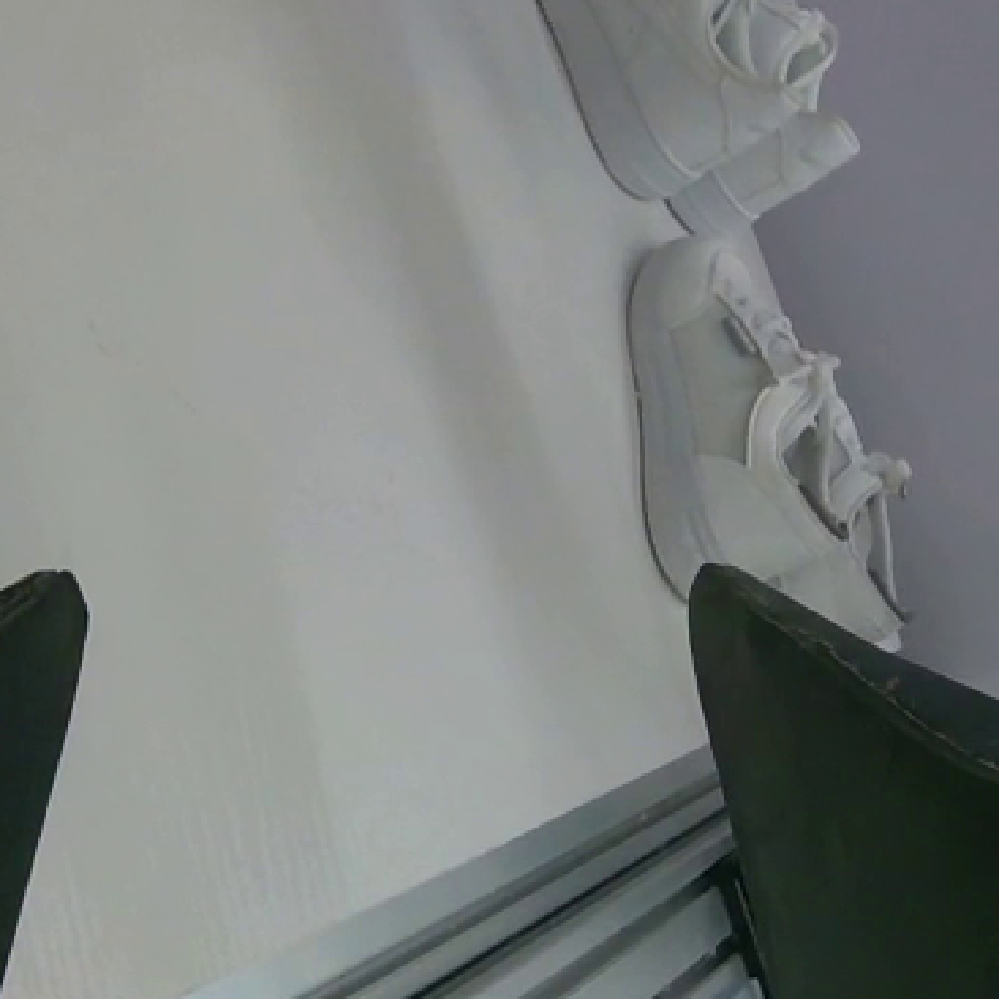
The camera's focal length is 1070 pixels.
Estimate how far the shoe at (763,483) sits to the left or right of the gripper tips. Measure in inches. It comes to 7.4 inches to the right.
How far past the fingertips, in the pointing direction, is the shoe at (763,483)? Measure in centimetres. About 24.9 centimetres.
